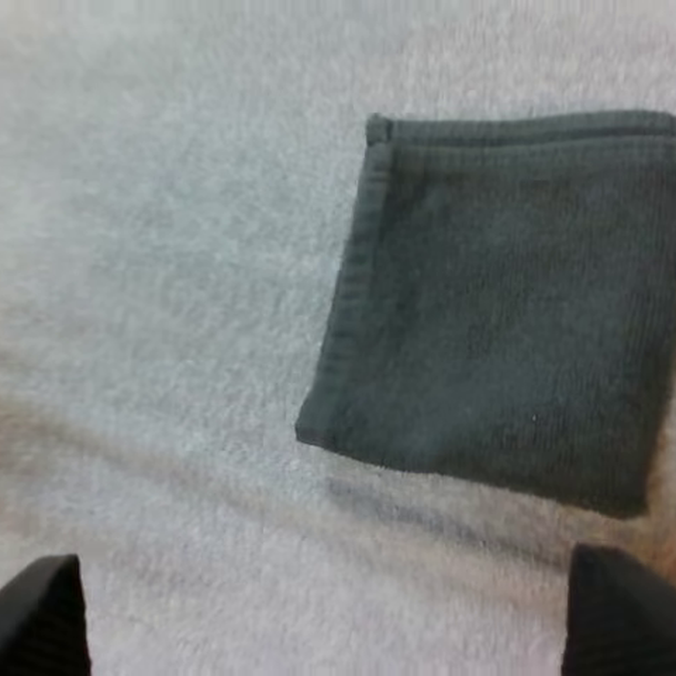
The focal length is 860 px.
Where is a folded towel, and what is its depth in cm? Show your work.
Pixel: (517, 311)
Endpoints: (467, 479), (546, 117)
Apparent span = sqrt((546 - 467)^2 + (479 - 117)^2) = 371 px
Real span: about 16.4 cm
Depth = focal length * real span / apparent span = 860 * 16.4 / 371 = 38.0 cm
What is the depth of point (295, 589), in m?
0.399
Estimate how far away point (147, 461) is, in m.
0.444
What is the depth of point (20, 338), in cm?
49.5
